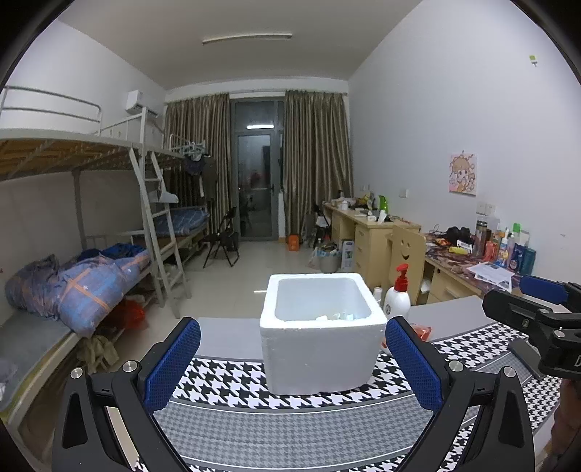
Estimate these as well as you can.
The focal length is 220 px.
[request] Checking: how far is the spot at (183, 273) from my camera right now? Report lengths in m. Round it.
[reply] It's 2.0 metres away.
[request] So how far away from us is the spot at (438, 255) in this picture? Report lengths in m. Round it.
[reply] 1.0 metres.
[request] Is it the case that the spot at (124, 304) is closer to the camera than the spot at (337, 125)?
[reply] Yes.
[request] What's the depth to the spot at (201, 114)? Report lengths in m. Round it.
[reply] I'd say 3.1 metres.
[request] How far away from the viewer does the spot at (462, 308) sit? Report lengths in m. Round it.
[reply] Depth: 0.5 metres.
